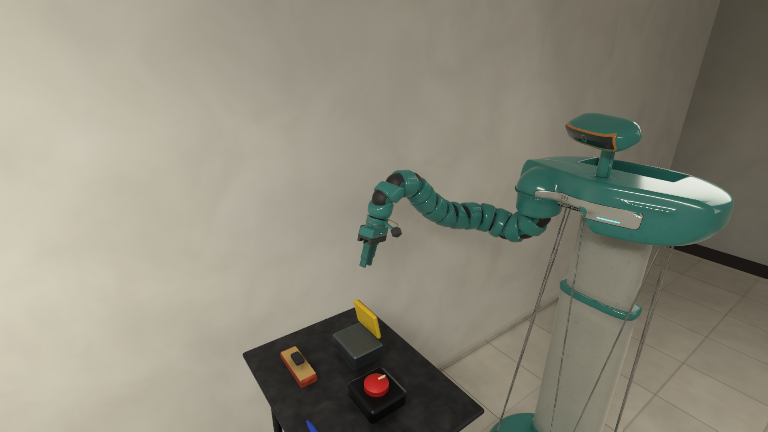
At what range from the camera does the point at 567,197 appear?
4.017ft

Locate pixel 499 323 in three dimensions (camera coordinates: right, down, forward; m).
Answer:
(0.838, 0.780, 2.798)

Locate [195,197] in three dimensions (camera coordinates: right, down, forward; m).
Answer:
(-0.626, -0.061, 1.281)

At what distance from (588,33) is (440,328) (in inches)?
78.84

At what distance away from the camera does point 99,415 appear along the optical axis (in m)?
1.316

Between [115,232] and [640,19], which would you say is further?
[640,19]

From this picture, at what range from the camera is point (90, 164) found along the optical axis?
108.6 cm

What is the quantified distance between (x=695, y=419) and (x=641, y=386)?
0.928ft

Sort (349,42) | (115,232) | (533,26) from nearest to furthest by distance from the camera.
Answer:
(115,232)
(349,42)
(533,26)

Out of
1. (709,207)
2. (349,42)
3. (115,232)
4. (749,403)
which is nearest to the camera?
(709,207)

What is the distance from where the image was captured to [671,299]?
325.9cm

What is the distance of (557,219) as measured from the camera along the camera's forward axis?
283.0cm

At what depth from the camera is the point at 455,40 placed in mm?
1732

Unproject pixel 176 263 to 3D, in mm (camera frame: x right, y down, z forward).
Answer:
(-706, 162, 1310)

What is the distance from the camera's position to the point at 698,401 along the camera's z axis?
7.486ft

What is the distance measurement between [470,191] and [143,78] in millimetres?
1575

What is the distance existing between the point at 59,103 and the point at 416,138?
49.63 inches

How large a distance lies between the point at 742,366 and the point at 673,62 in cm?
234.6

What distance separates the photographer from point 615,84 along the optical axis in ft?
8.917

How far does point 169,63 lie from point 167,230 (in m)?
0.517

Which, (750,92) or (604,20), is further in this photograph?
(750,92)

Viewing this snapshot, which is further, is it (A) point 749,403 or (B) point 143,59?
(A) point 749,403

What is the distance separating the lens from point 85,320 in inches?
47.26
